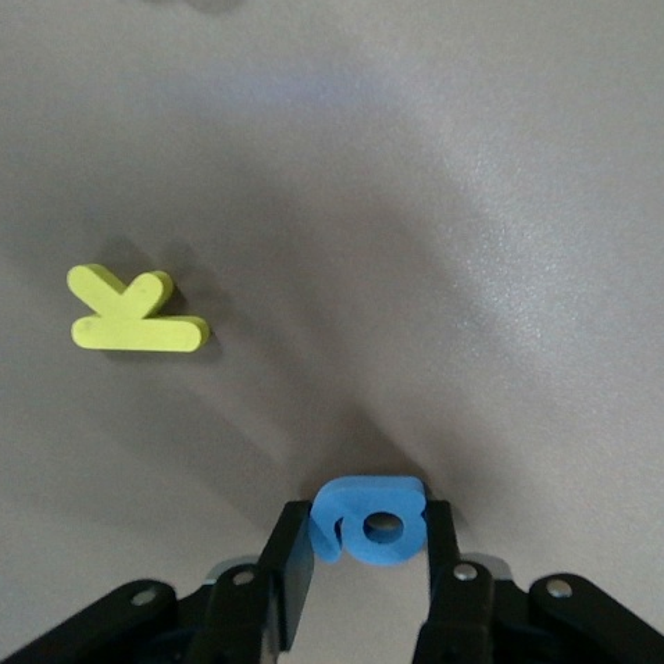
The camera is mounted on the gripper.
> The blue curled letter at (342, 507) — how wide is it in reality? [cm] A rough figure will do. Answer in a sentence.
The estimated width of the blue curled letter at (342, 507) is 3cm.
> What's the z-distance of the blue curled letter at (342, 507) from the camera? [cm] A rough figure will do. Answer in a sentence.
Along the camera's viewing axis, the blue curled letter at (342, 507) is 15cm out.
